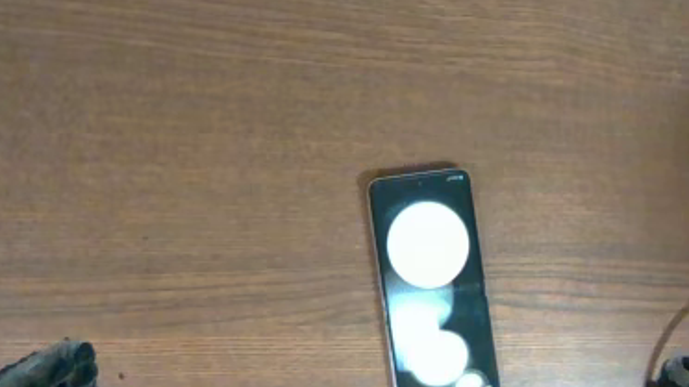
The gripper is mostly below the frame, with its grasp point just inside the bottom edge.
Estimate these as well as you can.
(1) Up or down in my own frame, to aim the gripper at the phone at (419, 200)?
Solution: down
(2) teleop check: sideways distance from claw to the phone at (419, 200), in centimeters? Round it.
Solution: right by 2 cm
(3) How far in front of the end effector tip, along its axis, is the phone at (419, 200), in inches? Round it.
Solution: 11 in
